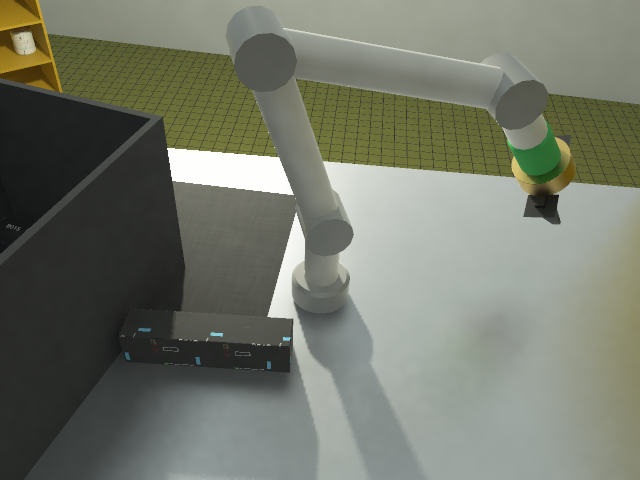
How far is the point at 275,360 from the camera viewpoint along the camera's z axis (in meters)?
0.670

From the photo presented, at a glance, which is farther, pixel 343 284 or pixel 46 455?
pixel 343 284

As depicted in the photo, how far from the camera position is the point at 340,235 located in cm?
67.5

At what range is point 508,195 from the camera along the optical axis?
0.938 m

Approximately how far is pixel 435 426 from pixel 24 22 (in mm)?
2028

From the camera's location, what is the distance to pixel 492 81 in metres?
0.586

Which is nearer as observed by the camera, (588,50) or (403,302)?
(403,302)

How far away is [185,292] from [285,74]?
0.338 meters

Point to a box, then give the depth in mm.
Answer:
(207,340), 656 mm

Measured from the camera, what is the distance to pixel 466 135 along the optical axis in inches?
107.36

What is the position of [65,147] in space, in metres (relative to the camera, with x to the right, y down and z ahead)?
(-0.293, -0.106, 0.722)

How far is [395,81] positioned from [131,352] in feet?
1.290

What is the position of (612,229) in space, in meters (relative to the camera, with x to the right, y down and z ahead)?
(0.414, -0.015, 0.887)

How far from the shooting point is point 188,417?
0.639 m

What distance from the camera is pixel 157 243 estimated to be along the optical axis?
712mm

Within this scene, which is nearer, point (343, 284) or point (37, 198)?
point (343, 284)

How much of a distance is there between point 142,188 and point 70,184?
162mm

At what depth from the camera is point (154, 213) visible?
2.257 ft
